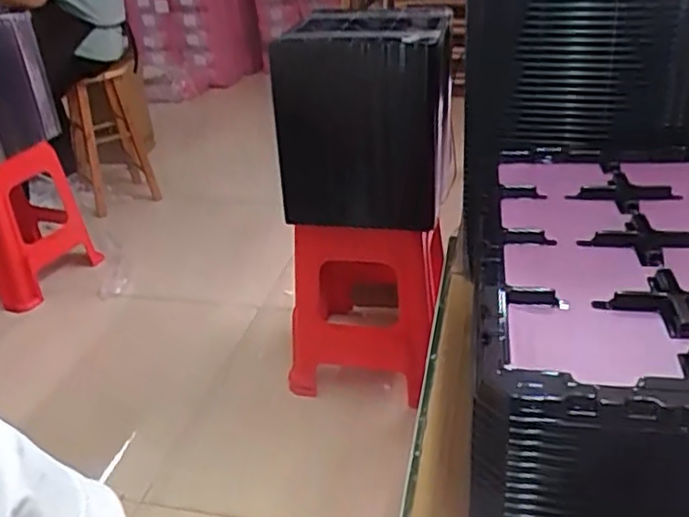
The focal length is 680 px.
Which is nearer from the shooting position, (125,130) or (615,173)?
(615,173)

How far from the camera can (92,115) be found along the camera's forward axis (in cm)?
252.0

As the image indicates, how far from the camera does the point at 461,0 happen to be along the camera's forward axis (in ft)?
6.525

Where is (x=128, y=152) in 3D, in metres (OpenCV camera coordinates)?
(-0.829, -0.408, 2.611)

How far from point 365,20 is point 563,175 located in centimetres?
85.7

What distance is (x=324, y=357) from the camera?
5.312ft

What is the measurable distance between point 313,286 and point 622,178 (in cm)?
105.7

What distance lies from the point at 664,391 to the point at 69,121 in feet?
8.186

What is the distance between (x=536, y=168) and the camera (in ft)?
2.007

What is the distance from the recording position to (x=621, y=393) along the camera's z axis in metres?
0.342

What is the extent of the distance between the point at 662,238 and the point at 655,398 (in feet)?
0.572

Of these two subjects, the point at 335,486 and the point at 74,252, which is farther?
the point at 74,252

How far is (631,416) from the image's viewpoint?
0.336m

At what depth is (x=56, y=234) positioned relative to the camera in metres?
2.285

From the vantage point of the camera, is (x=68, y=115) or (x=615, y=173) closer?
(x=615, y=173)

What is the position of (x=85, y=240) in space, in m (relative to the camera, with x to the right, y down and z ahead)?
(-0.873, -0.060, 2.294)

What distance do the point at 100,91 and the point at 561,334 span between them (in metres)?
2.435

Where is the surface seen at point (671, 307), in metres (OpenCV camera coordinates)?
(0.193, 0.029, 0.402)

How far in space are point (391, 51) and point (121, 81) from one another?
150.0 centimetres

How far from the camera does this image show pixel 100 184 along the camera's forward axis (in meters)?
2.542

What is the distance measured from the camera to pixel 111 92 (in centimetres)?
249.3

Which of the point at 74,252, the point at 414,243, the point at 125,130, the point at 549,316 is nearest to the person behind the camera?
the point at 549,316

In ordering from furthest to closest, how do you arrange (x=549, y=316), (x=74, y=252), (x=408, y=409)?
(x=74, y=252)
(x=408, y=409)
(x=549, y=316)
